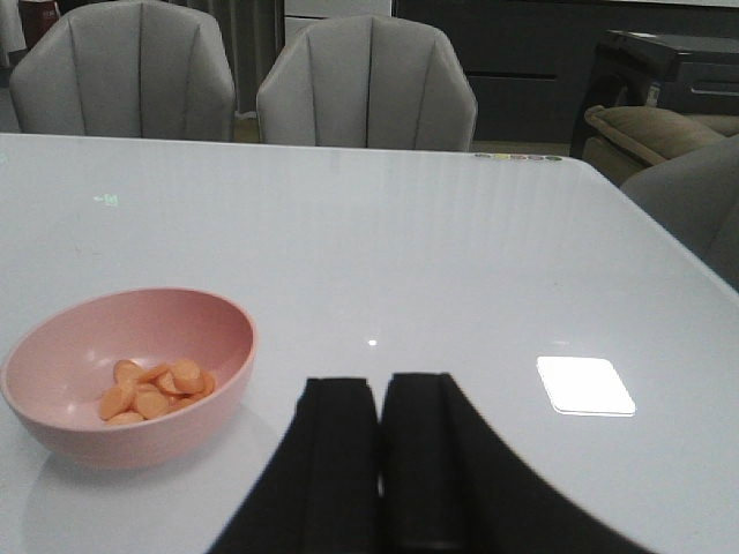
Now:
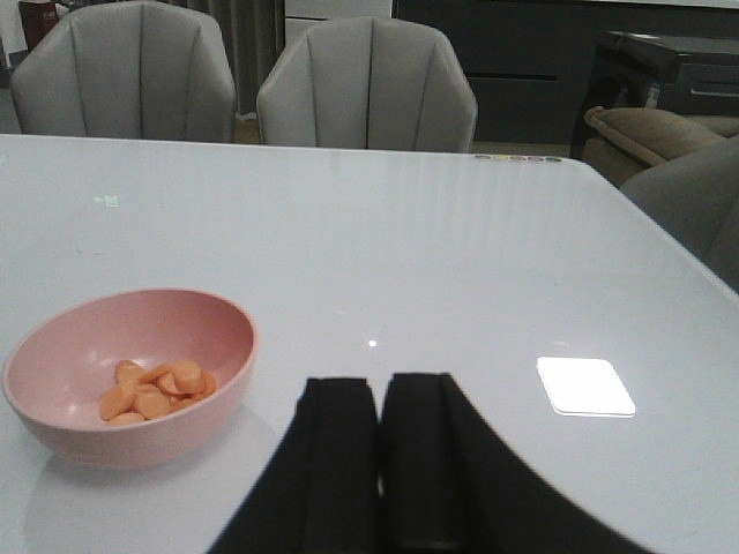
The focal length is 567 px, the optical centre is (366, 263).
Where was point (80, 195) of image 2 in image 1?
[79, 194]
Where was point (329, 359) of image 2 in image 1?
[329, 358]
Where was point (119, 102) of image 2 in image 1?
[118, 101]
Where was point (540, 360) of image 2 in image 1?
[541, 359]
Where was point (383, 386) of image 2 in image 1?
[383, 386]
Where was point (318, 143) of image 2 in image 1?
[317, 142]
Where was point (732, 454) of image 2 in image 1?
[733, 453]
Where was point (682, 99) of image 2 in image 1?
[683, 98]
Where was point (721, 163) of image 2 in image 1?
[721, 162]
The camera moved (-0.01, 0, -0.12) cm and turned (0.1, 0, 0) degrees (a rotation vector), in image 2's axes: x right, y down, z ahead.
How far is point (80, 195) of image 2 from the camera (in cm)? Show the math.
Match in image 1: (79, 194)
Lens distortion: small
With the camera's turn undone = (79, 194) rotated by (-0.1, 0, 0) degrees = (79, 195)
Shift in x = 79 - 80 = -1 px, too small to triangulate
Depth ≈ 67.9 cm
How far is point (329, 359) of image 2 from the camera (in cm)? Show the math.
Match in image 1: (329, 358)
Lens distortion: small
With the camera's turn undone = (329, 358) rotated by (-0.1, 0, 0) degrees = (329, 359)
Shift in x = 329 - 329 = 0 px, too small to triangulate
Depth ≈ 41.9 cm
